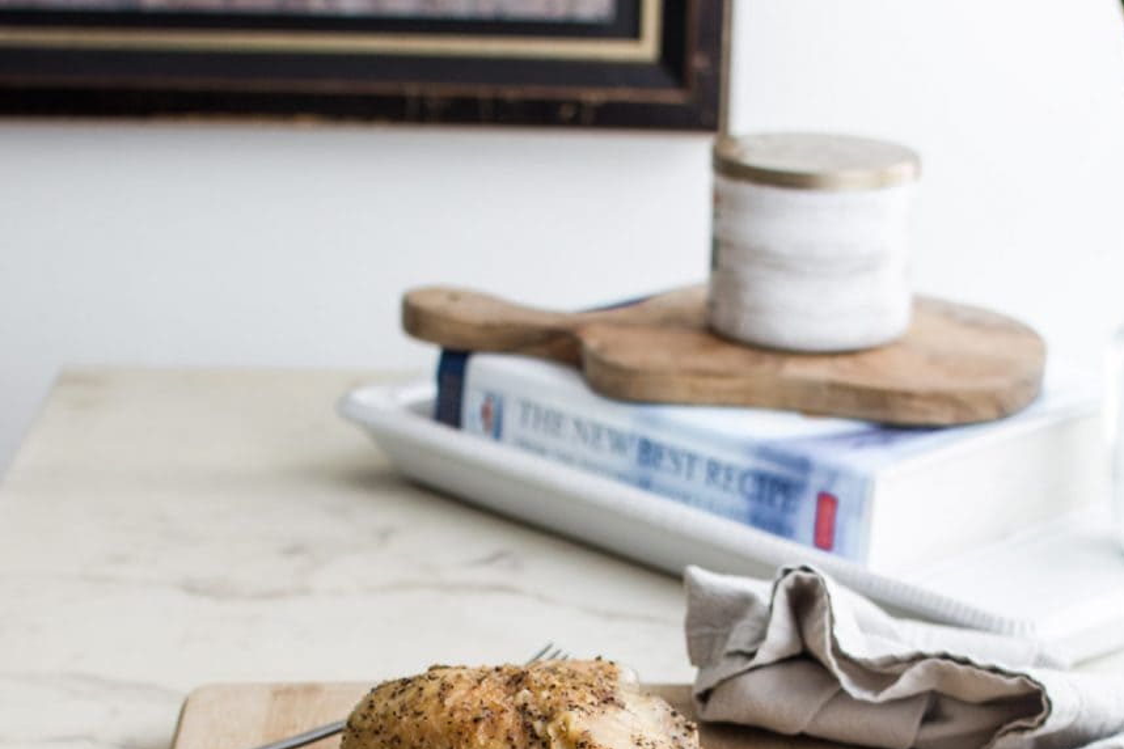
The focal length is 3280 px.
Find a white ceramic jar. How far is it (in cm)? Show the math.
Position in the image: (812, 240)
Edges: (812, 135), (812, 351)
Apparent size = 351 - 135 = 216 px
True size: about 9.4 cm
Distance = focal length * true size / apparent size = 3280 * 9.4 / 216 = 142.7 cm
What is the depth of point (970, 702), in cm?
117.9
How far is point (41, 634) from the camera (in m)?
1.335
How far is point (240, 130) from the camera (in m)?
1.804
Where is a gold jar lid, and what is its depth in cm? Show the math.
Position in the image: (814, 161)
Edges: (714, 156), (917, 165)
Apparent size = sqrt((917 - 714)^2 + (165 - 156)^2) = 203 px
True size: about 8.9 cm
Distance = focal length * true size / apparent size = 3280 * 8.9 / 203 = 143.8 cm
